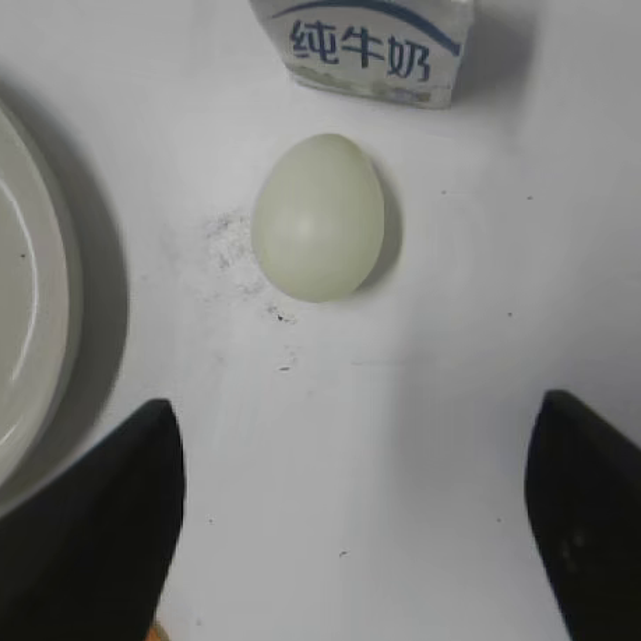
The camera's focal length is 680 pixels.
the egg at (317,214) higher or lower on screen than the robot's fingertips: higher
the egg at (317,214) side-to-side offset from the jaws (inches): left by 0.4
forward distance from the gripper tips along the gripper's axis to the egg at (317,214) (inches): 4.5
